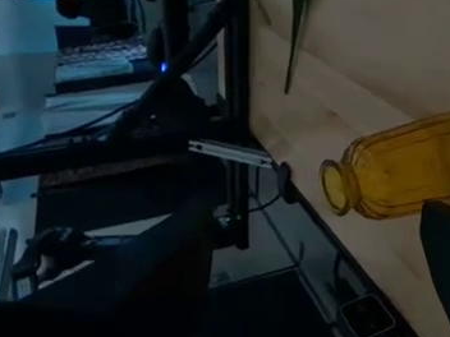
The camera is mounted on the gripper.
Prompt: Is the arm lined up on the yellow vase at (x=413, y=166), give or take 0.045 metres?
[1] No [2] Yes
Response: 1

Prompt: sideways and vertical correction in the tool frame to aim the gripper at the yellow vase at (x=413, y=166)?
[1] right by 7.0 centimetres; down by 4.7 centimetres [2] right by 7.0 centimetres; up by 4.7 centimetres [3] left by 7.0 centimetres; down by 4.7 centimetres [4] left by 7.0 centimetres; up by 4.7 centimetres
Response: 1

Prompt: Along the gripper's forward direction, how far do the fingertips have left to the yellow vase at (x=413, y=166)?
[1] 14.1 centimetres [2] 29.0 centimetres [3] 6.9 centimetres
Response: 1

